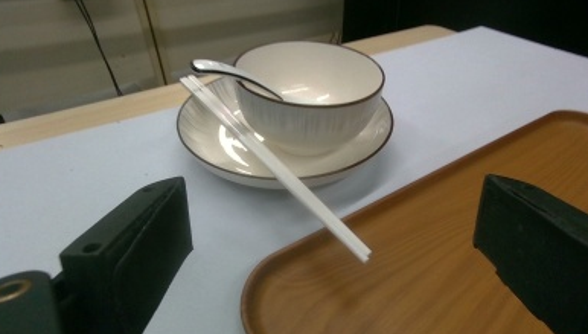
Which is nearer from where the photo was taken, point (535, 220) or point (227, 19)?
point (535, 220)

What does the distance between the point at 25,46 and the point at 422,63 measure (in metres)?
1.305

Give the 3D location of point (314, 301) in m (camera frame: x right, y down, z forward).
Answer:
(0.011, 0.073, 0.180)

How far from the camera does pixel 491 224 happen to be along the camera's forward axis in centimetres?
8.6

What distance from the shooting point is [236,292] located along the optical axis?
0.189 metres

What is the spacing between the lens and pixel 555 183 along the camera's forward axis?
25.6 cm

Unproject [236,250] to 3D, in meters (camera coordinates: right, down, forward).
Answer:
(-0.036, 0.053, 0.210)

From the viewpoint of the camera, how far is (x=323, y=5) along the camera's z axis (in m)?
1.705

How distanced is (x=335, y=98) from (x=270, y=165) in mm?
108

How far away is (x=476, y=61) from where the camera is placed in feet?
1.489

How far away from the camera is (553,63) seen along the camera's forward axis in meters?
0.453

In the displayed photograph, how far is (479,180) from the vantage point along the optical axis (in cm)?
25.7

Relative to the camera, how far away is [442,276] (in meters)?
0.191

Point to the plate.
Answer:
(207, 144)

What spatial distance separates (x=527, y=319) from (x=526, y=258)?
135 mm

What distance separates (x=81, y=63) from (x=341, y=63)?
4.258 feet

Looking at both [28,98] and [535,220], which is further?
[28,98]

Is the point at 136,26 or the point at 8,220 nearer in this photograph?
the point at 8,220
